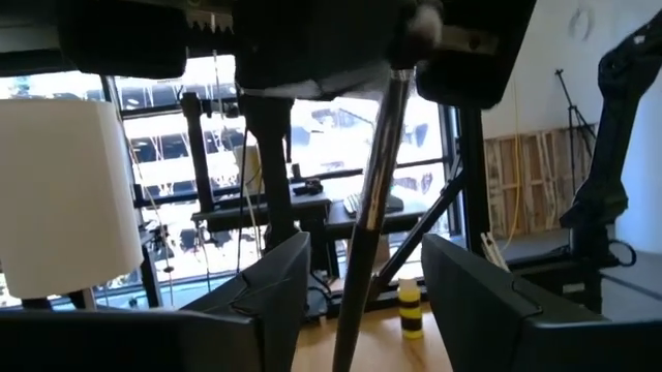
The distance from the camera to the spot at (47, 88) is 2.90m.
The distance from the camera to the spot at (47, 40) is 2.72m.
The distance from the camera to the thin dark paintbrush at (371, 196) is 0.09m.
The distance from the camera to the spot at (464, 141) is 0.59m.
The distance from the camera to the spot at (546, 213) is 3.25m.
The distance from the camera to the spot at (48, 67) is 2.79m.
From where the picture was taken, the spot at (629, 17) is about 2.76m away.
